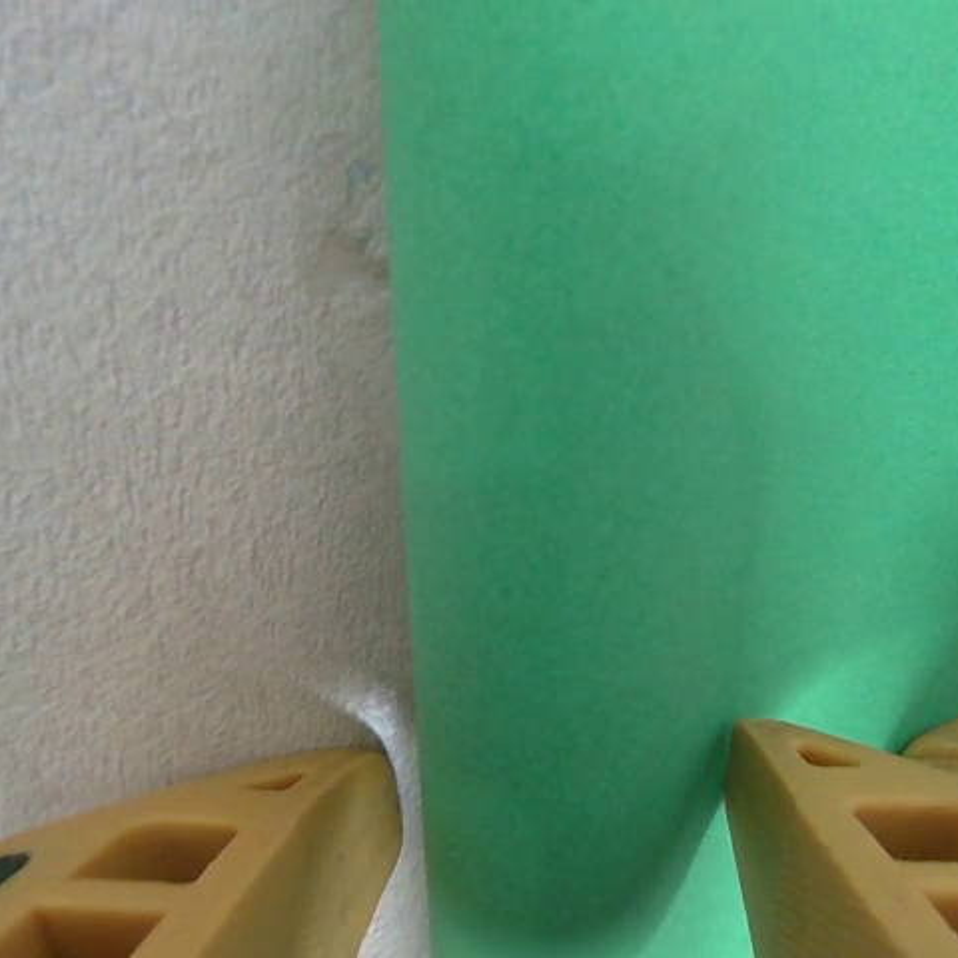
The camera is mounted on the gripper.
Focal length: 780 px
Estimate how far the green paper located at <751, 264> sits to the left or right of the gripper tips.

Right: 0.018 metres

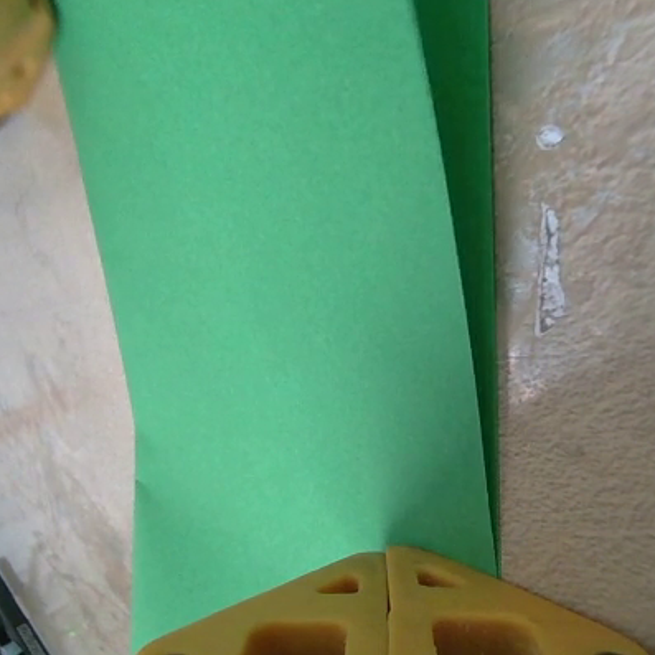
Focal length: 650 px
Estimate how far the green paper located at <248, 88> sits to the left or right of the gripper tips.

Left: 0.019 metres

